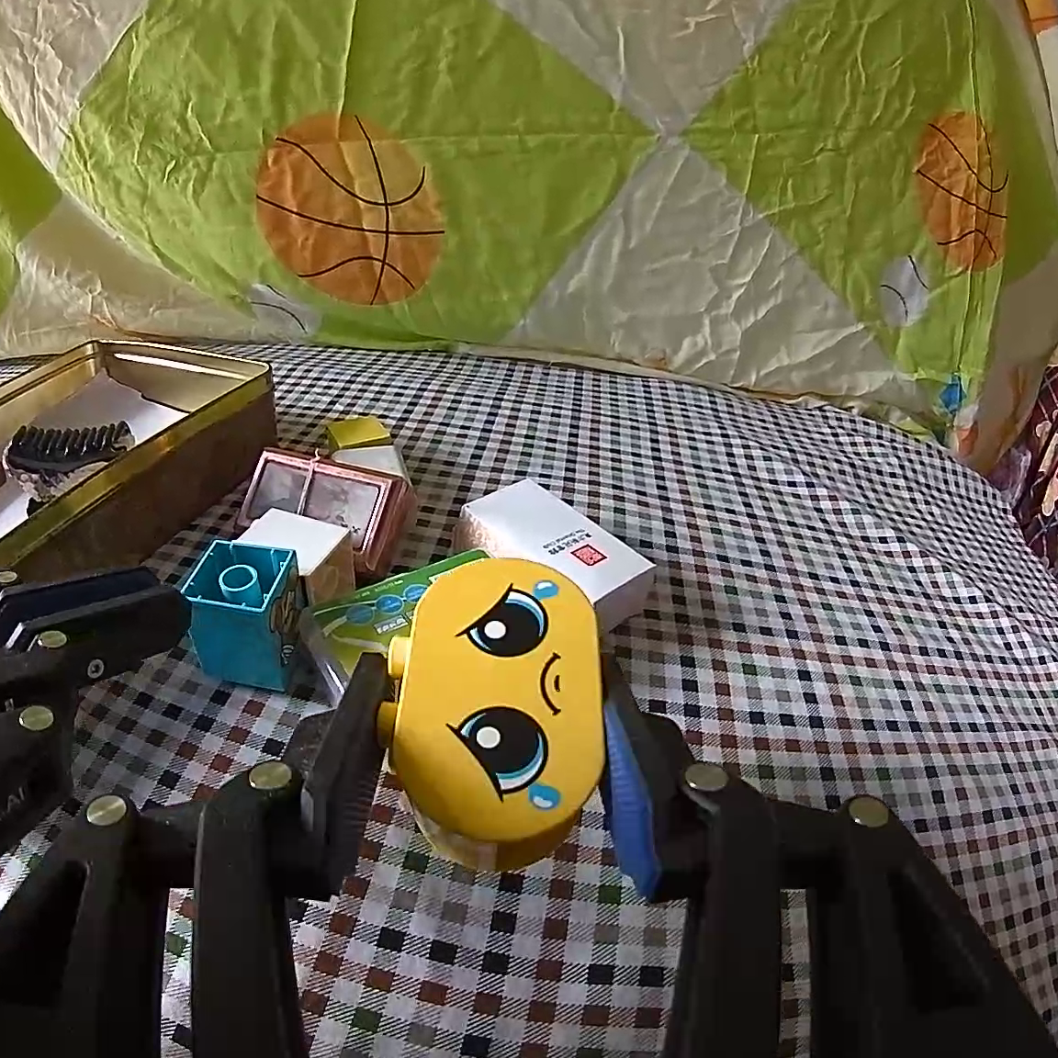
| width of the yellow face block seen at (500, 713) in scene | 3.8 centimetres. |
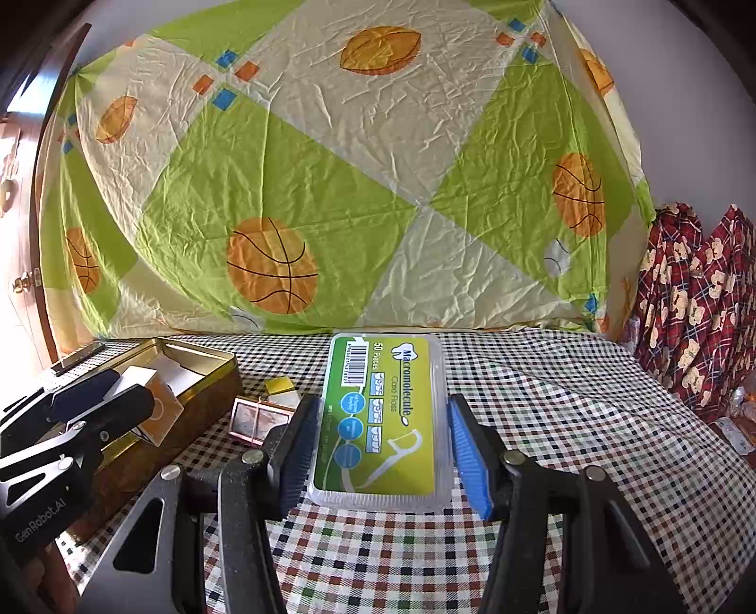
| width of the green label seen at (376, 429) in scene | 4.2 centimetres. |
